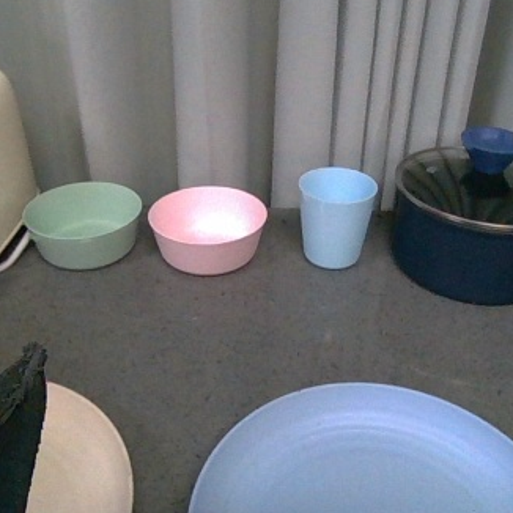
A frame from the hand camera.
(1) camera image wise should i go up or down to be aiming at the blue plate at <391, 501>
(a) down
(b) up
Solution: a
(2) In the wrist-mounted camera's frame, is an up or a down shift needed to point at the cream plate at <84, 465>?
(a) down
(b) up
Solution: a
(3) Would the gripper have to move left or right to meet the blue plate at <391, 501>?
(a) left
(b) right
Solution: b
(4) In the left-right direction, how far is the cream plate at <84, 465> from the fingers?
(a) left by 0.114 meters
(b) right by 0.114 meters
Solution: a
